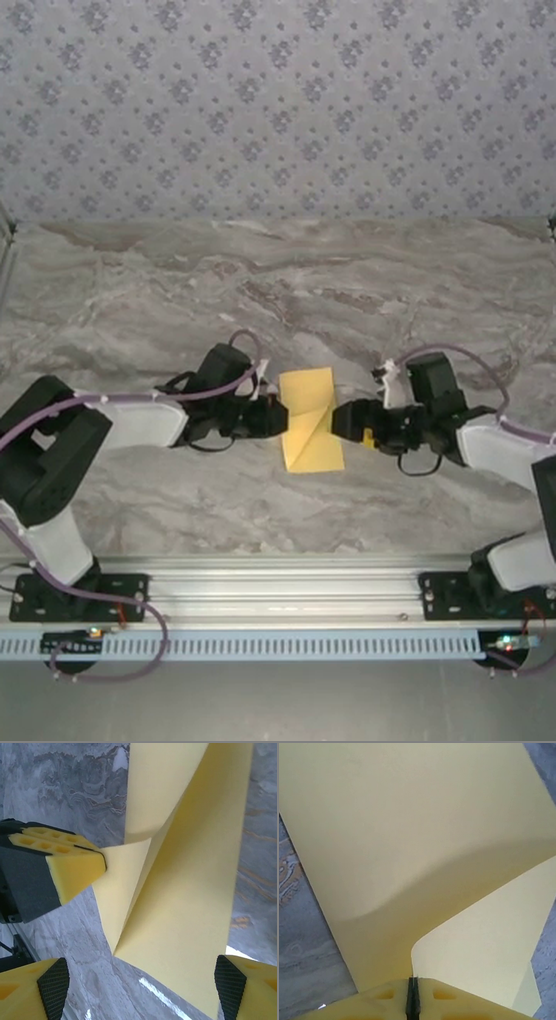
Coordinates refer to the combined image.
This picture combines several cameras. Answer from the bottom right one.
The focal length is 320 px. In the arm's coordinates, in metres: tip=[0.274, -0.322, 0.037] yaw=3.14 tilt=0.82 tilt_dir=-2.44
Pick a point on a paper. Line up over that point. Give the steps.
Paper: pixel (404, 826)
Going straight down, the gripper lands at: (371, 979)
Offset right in the picture ≈ 0.013 m
Offset up in the picture ≈ 0.054 m
Picture right, in the arm's axes = (cos(yaw), sin(yaw)) = (cos(3.14), sin(3.14)) = (-1.000, 0.002)
Picture up, in the arm's axes = (-sin(yaw), cos(yaw)) = (-0.002, -1.000)
Move = offset right * picture right + offset up * picture up = 0.013 * (-1.000, 0.002) + 0.054 * (-0.002, -1.000) = (-0.013, -0.054) m
Goal = tip + move = (0.274, -0.322) + (-0.013, -0.054) = (0.261, -0.376) m
Length of the move = sqrt((-0.013)^2 + (-0.054)^2) = 0.056 m
Already lined up (within 0.02 m)? 0.056 >= 0.02, so no
